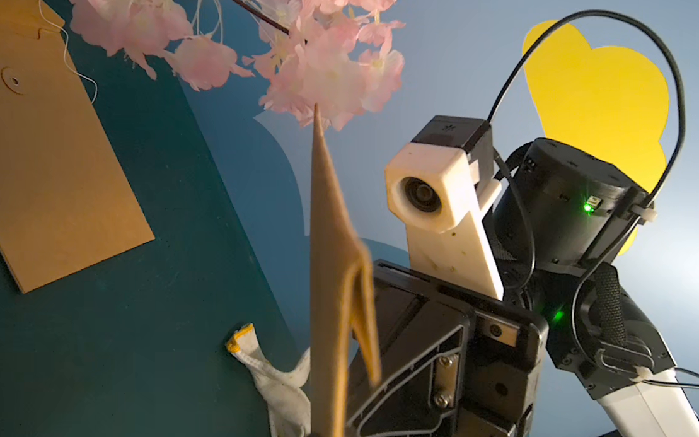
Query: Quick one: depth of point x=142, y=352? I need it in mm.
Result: ~403 millimeters
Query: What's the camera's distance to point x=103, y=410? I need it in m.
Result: ~0.34 meters
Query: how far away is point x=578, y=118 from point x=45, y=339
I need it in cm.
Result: ~71 centimeters
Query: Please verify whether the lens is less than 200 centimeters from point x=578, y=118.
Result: Yes
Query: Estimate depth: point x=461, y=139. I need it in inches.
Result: ~7 inches
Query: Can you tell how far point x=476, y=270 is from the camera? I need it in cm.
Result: ~21 centimeters
